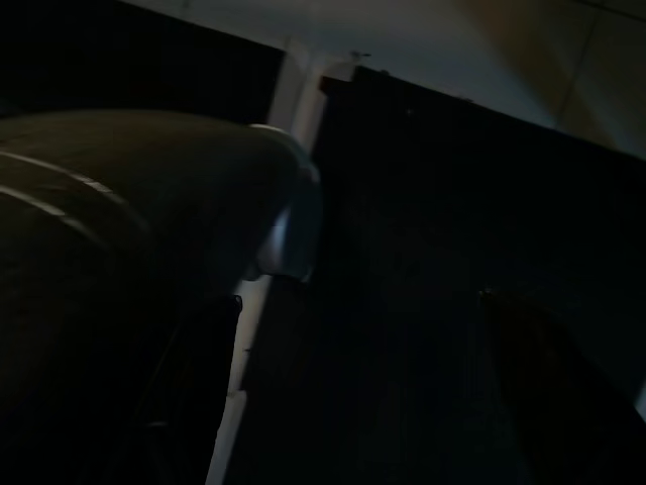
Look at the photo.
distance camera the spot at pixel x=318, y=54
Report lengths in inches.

Roughly 16.0 in

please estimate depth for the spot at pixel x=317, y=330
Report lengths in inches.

Roughly 16.9 in

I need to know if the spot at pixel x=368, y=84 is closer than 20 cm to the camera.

No

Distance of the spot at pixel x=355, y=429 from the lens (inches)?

Roughly 17.2 in

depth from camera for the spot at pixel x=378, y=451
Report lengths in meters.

Roughly 0.436 m

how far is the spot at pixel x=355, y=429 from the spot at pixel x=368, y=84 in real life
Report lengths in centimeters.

Roughly 35.9 cm

